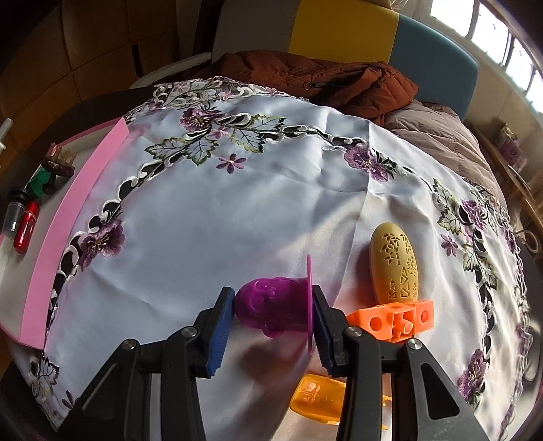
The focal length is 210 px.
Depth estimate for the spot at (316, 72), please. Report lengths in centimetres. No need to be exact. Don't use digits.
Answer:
Forty-three centimetres.
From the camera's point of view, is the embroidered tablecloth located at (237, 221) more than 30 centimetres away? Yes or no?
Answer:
No.
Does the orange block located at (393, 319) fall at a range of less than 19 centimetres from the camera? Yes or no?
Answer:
Yes.
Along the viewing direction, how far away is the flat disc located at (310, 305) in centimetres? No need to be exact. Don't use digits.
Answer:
Nine centimetres.
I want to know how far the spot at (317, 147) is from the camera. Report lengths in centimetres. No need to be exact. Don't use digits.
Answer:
Twenty-two centimetres.
